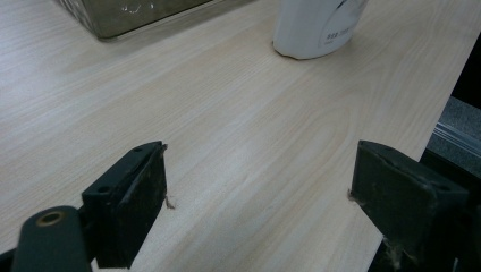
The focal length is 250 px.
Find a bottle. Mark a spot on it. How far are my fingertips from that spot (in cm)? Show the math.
Where the fingertips would meet: at (261, 152), depth ≈ 11.4 cm
Bottle: at (315, 23), depth ≈ 20.6 cm
Forward = object depth - fingertip depth = 20.6 - 11.4 = 9.2 cm
Right of the fingertips ≈ 5.4 cm
Down from the fingertips ≈ -10.3 cm
Straight-line distance = sqrt(forward^2 + right^2 + down^2) = sqrt(9.2^2 + 5.4^2 + (-10.3)^2) = 14.8 cm
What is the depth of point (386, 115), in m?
0.20
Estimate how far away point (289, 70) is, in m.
0.22
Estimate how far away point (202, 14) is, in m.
0.26
